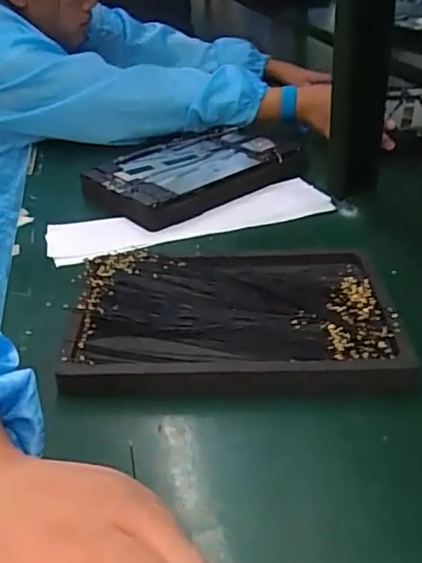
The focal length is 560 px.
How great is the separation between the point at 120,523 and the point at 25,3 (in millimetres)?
877

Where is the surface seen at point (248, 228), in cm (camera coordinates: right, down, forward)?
(3.9, -5.6, 58.3)

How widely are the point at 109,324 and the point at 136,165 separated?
306 mm

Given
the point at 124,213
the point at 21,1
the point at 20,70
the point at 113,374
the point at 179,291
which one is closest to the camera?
the point at 113,374

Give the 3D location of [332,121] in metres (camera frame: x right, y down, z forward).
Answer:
(0.144, -0.190, 0.655)

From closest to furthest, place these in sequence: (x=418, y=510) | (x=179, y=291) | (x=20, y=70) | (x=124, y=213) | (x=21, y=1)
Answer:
(x=418, y=510) < (x=179, y=291) < (x=124, y=213) < (x=20, y=70) < (x=21, y=1)

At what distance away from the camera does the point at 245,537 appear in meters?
0.30

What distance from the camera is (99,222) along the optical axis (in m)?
0.62

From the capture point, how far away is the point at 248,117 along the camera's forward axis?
759 millimetres

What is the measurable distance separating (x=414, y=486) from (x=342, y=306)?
13.9cm

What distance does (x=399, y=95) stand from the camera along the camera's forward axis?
0.83 m

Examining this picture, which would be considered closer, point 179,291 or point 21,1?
point 179,291

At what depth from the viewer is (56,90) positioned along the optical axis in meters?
0.75

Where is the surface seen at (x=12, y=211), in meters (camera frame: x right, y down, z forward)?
(-0.337, -0.119, 0.925)

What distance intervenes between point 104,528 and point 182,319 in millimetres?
256

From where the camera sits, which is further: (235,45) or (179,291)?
(235,45)

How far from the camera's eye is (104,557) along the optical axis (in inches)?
7.05

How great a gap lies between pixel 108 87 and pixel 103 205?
0.710 feet

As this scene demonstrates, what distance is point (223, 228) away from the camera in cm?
58.7

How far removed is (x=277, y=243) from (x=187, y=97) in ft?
1.01

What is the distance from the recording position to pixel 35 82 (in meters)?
0.75

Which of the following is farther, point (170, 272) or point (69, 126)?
point (69, 126)

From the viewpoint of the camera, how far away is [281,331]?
41.9 centimetres
